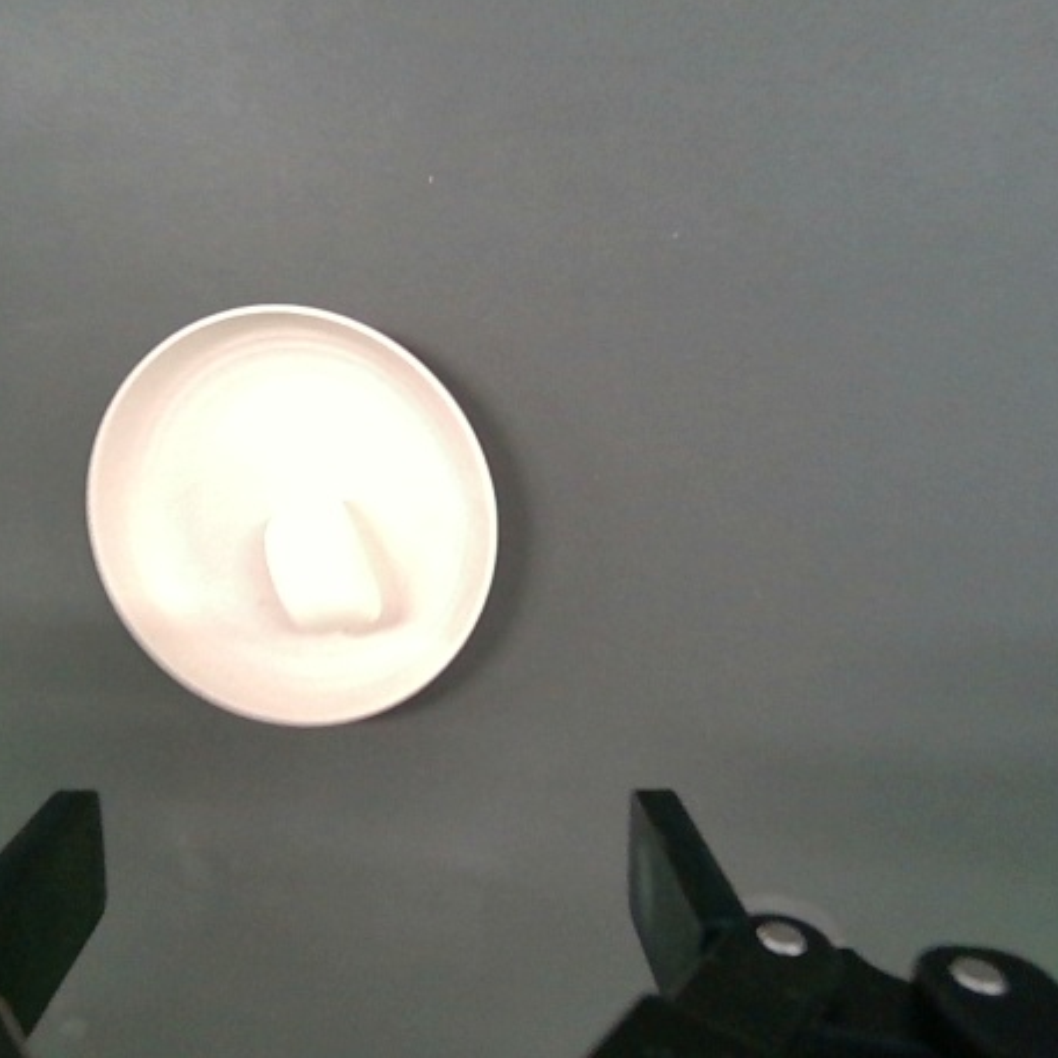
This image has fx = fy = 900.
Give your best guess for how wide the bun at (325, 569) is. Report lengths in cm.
About 5.1 centimetres
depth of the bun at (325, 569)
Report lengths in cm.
About 42.1 centimetres
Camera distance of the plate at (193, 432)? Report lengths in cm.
About 42.2 centimetres
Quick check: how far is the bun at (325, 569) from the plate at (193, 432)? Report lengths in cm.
About 8.9 centimetres
